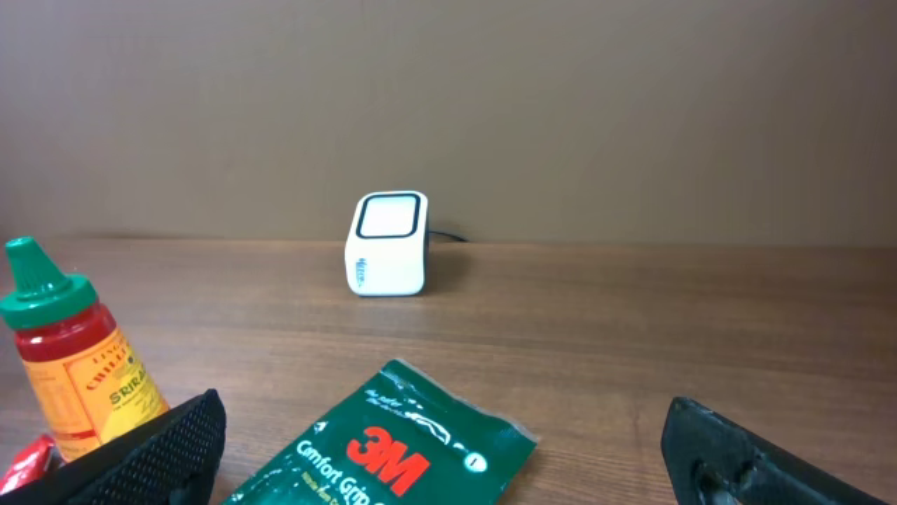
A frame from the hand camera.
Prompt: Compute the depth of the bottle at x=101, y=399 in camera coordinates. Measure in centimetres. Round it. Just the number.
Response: 26

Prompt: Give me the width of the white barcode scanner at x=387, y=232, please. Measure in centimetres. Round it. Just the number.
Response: 9

